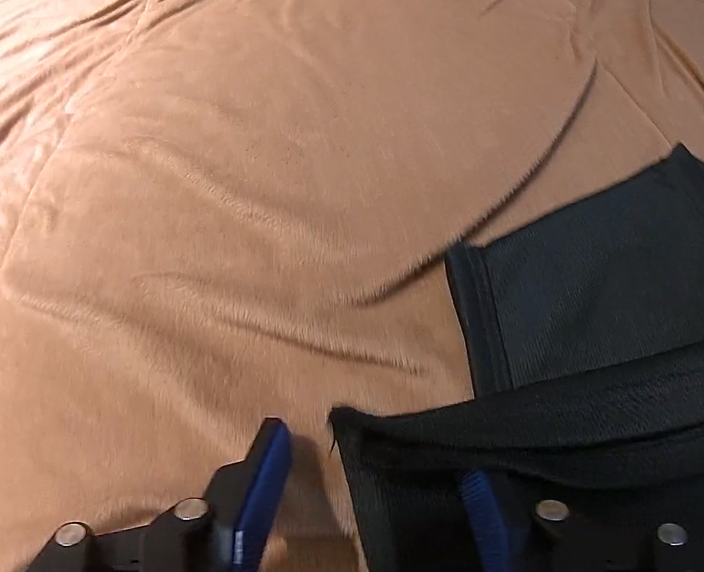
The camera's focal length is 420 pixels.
Where in the image can you see a black garment?
Answer: (674,280)
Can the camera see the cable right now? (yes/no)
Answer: no
